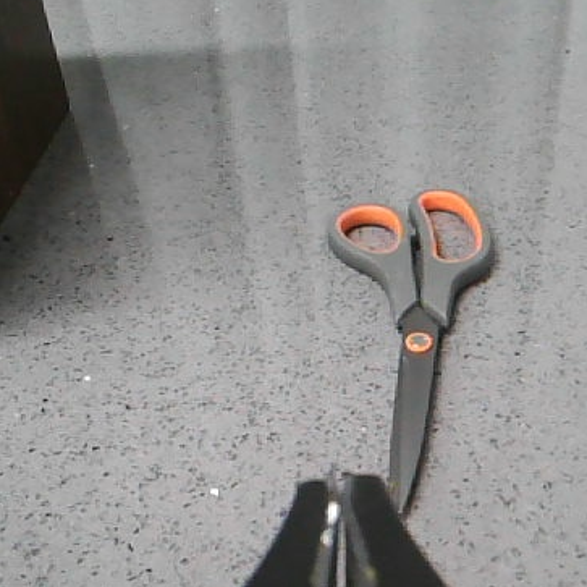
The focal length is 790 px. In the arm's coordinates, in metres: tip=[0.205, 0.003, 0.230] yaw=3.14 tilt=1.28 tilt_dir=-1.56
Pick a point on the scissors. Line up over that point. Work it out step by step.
Scissors: at (421, 280)
Where the gripper would land: below the image
Gap right in the image ≈ 0.033 m
Gap up in the image ≈ 0.219 m
Image right, in the arm's axes = (cos(yaw), sin(yaw)) = (cos(3.14), sin(3.14)) = (-1.000, 0.002)
Image up, in the arm's axes = (-sin(yaw), cos(yaw)) = (-0.002, -1.000)
Move = gap right · image right + gap up · image up = 0.033 · (-1.000, 0.002) + 0.219 · (-0.002, -1.000) = (-0.033, -0.219) m
Target = tip + move = (0.205, 0.003) + (-0.033, -0.219) = (0.172, -0.216) m
Distance to move = √((-0.033)² + (-0.219)²) = 0.221 m
Lined up before the move (within 0.02 m)? 0.221 ≥ 0.02, so no
